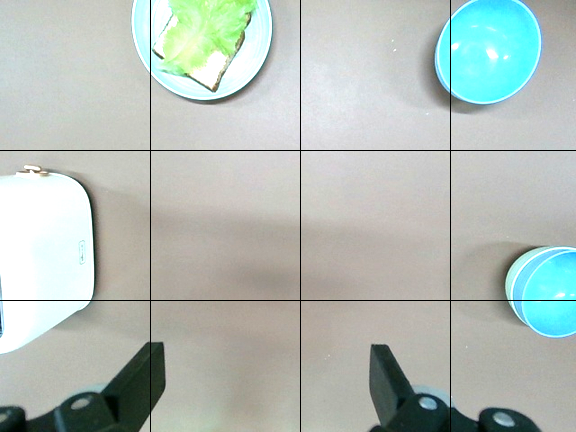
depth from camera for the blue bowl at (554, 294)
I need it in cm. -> 55.6 cm, roughly.
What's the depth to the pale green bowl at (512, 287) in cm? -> Maybe 53.2 cm.
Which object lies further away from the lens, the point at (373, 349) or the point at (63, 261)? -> The point at (63, 261), it's more distant.
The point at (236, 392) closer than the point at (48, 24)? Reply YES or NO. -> NO
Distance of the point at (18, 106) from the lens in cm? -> 54.1 cm from the camera.
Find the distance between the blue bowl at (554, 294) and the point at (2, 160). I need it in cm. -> Close to 91.5 cm.
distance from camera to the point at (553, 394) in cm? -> Roughly 60.6 cm from the viewpoint.
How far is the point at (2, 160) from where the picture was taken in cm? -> About 55.8 cm from the camera.
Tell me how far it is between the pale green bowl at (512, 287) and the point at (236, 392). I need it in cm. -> 49.6 cm
